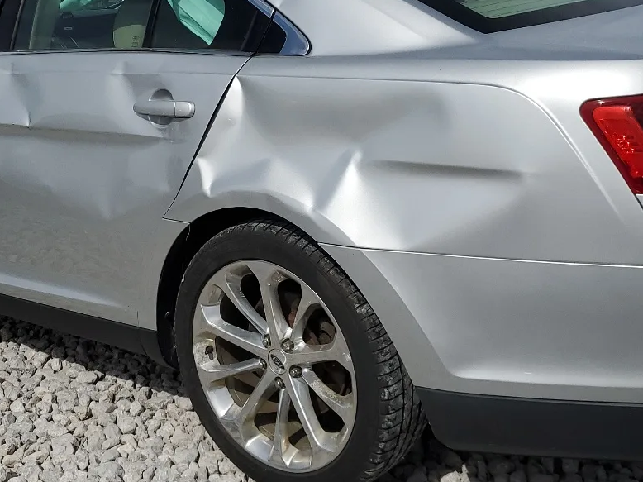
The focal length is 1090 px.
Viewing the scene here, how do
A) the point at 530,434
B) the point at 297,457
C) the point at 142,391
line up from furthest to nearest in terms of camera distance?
the point at 142,391, the point at 297,457, the point at 530,434

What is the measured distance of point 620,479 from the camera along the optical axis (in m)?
3.08

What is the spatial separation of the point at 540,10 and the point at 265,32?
2.37 ft

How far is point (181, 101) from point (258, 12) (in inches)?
12.5

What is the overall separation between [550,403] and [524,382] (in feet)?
0.24

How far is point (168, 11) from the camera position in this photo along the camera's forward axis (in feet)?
10.3

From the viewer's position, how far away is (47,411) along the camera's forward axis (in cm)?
371

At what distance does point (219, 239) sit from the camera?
288 centimetres

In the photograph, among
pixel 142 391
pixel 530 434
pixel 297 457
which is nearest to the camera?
pixel 530 434

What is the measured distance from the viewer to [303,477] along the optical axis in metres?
2.93

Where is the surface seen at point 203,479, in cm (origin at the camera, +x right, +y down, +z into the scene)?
(-34, 69, 321)

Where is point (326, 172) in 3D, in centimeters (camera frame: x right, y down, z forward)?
(1, -17, 262)

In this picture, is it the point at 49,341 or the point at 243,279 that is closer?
the point at 243,279

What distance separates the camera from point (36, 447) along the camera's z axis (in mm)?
3475

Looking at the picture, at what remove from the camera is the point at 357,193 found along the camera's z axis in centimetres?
256

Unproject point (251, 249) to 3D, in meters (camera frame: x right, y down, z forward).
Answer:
(-0.18, 0.02, 2.79)

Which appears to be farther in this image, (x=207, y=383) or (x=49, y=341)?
(x=49, y=341)

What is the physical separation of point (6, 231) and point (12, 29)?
26.3 inches

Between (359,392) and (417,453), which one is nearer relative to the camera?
(359,392)

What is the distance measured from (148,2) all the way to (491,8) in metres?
1.06

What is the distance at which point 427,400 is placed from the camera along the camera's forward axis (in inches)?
102

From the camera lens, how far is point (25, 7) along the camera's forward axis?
3.55m

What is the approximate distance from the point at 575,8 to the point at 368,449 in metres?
1.26
